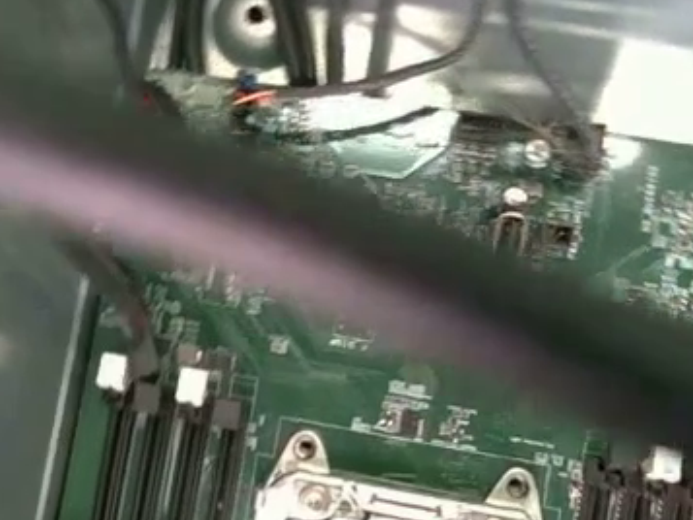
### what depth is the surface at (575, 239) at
20.7 cm

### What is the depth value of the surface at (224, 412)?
18.4 cm

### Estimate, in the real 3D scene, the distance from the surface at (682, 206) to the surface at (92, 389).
16.5 cm

